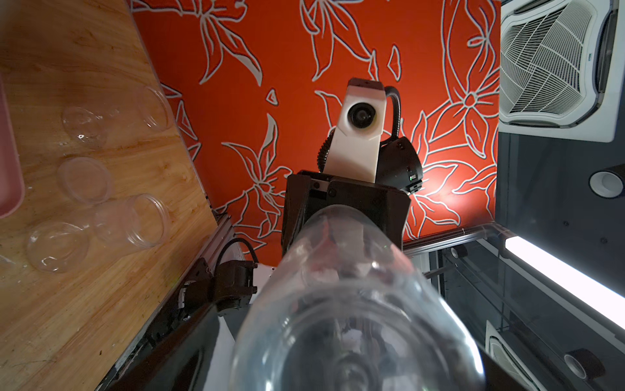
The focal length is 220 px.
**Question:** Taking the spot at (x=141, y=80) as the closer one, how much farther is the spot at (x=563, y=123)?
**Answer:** 37.3 in

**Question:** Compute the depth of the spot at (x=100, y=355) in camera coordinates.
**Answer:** 11.2 in

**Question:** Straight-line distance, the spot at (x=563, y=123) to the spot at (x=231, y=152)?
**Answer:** 80.4 in

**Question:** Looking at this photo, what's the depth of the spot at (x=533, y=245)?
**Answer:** 25.0 in

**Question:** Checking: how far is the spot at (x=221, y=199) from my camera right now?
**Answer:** 28.7 in

